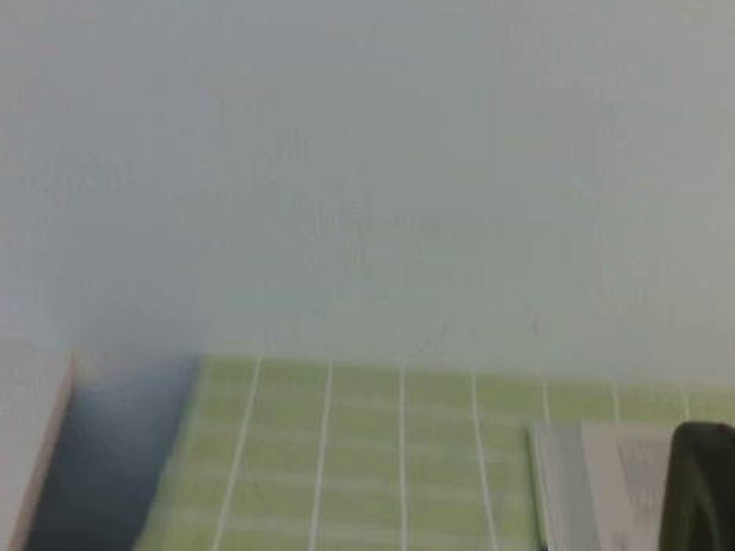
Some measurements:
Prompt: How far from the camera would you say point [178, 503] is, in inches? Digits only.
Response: 21.6

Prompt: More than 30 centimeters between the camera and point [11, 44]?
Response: Yes

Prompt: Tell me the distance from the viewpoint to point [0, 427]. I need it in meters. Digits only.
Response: 0.599

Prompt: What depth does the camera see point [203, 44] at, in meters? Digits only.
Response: 0.548

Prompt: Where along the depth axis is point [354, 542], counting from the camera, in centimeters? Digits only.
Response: 53.3

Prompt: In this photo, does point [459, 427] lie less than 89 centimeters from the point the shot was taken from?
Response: Yes

